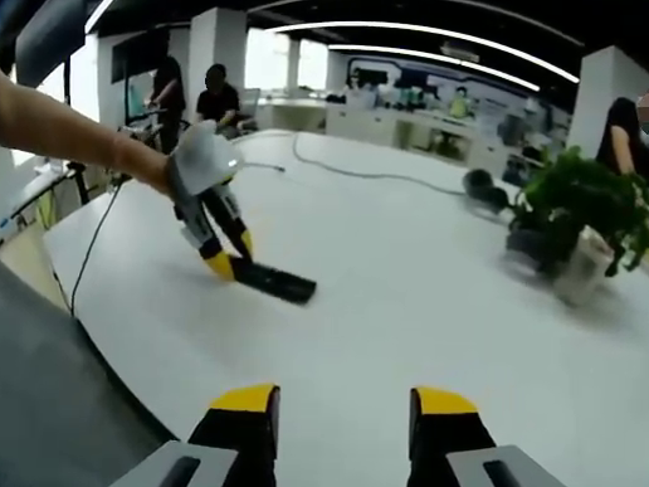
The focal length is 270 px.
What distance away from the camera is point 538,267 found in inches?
14.82

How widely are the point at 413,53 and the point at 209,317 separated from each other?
630.2 centimetres

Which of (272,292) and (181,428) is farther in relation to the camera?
(272,292)

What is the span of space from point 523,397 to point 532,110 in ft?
21.018

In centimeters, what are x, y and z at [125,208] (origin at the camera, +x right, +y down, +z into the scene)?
(-51.2, -9.8, 53.8)

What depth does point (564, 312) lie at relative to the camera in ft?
1.017

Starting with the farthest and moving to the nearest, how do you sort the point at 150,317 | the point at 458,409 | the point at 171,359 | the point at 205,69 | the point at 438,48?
the point at 438,48 > the point at 205,69 > the point at 150,317 > the point at 171,359 > the point at 458,409

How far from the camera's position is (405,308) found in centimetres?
32.5

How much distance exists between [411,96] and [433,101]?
1.652 ft

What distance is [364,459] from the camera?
0.559 ft

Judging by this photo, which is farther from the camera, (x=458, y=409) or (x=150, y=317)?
(x=150, y=317)

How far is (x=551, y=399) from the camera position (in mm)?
190

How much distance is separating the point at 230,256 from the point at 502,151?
266.1 cm

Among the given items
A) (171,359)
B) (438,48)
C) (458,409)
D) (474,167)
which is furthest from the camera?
(438,48)

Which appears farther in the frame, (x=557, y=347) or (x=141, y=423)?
(x=557, y=347)

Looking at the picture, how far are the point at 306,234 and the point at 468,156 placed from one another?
2518 millimetres

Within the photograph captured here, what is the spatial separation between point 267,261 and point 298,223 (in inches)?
4.83

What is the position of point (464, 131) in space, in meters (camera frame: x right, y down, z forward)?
(1.417, -1.184, 2.293)

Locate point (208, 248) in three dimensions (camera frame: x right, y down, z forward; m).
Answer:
(-0.147, 0.005, 0.314)

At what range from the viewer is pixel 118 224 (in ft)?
1.549

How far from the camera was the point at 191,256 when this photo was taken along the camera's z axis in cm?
39.5

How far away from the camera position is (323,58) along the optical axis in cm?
523.4

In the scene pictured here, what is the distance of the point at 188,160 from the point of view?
24.6 cm
